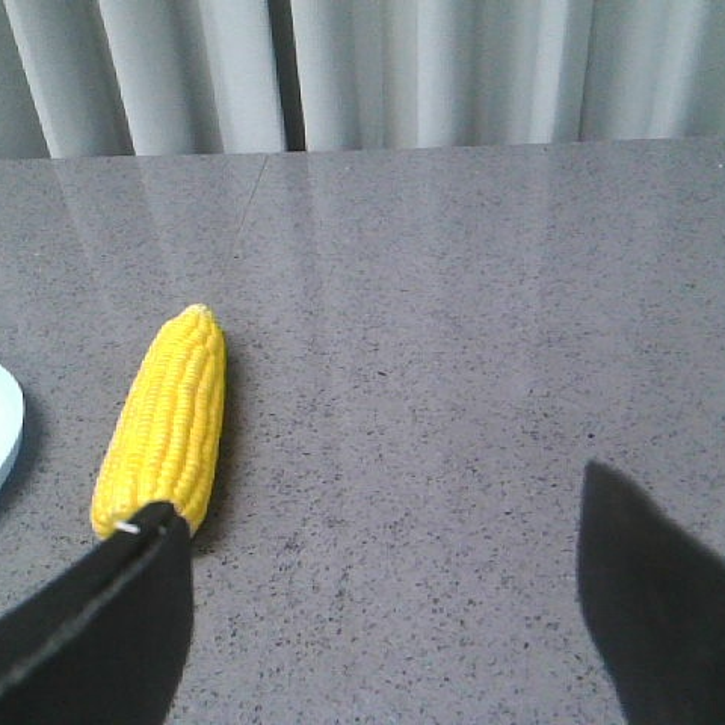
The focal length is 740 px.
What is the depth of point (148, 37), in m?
0.70
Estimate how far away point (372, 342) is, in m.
0.48
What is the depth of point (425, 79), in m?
0.71
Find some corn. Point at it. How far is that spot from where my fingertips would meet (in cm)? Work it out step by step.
Where the fingertips would meet: at (393, 549), depth ≈ 11.7 cm
Corn: at (162, 452), depth ≈ 33.8 cm
Ahead = object depth - fingertip depth = 33.8 - 11.7 = 22.1 cm
Right of the fingertips ≈ -9.9 cm
Down from the fingertips ≈ 1.7 cm
Straight-line distance = √(ahead² + right² + down²) = √(22.1² + (-9.9)² + 1.7²) = 24.3 cm
